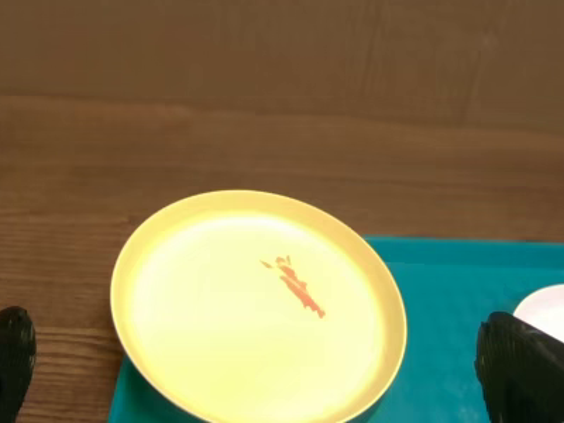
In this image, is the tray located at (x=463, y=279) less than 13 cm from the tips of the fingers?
No
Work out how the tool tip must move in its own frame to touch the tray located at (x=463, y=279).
Right by 16.2 cm, down by 16.3 cm and forward by 21.4 cm
